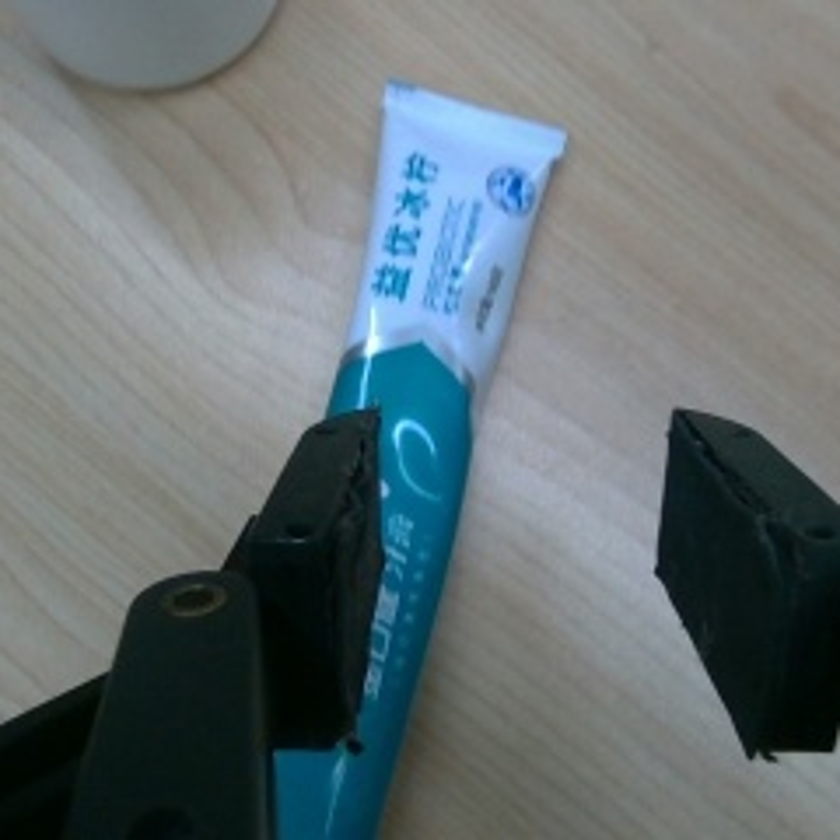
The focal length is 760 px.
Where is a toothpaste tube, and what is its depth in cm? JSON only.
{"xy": [470, 155], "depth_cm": 18.0}
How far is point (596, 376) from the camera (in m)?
0.185
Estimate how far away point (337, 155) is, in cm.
19.4
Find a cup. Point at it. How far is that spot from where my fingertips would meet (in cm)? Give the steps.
Where the fingertips would meet: at (517, 463), depth ≈ 11.2 cm
Cup: at (141, 43), depth ≈ 17.7 cm
Ahead = object depth - fingertip depth = 17.7 - 11.2 = 6.5 cm
Right of the fingertips ≈ -8.3 cm
Down from the fingertips ≈ -9.5 cm
Total distance = sqrt(ahead^2 + right^2 + down^2) = sqrt(6.5^2 + (-8.3)^2 + (-9.5)^2) = 14.2 cm
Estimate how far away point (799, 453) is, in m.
0.182
